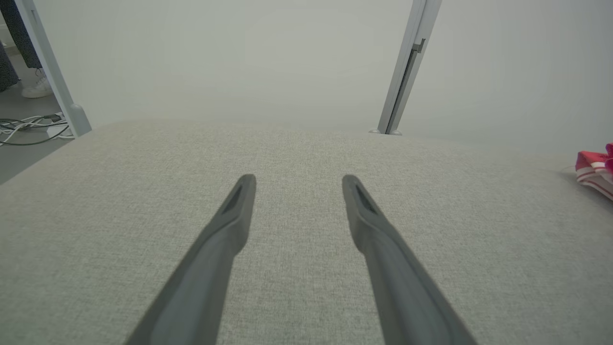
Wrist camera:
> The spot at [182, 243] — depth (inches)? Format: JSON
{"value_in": 8.1}
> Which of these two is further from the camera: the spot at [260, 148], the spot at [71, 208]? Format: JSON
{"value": "spot at [260, 148]"}
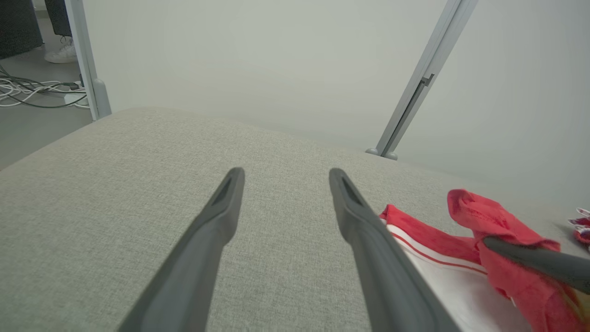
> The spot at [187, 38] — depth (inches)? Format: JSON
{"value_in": 26.1}
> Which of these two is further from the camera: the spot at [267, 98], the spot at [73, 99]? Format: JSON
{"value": "spot at [73, 99]"}
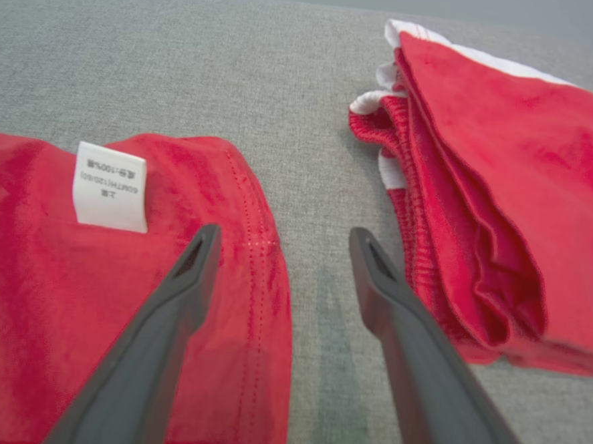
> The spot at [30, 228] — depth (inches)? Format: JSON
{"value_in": 5.1}
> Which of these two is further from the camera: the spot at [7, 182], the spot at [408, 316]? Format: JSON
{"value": "spot at [7, 182]"}
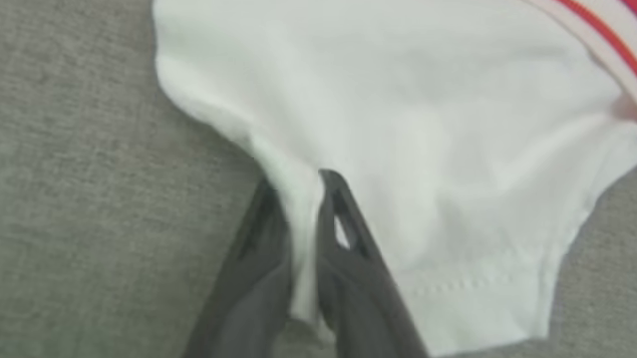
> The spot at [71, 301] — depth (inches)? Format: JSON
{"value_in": 3.8}
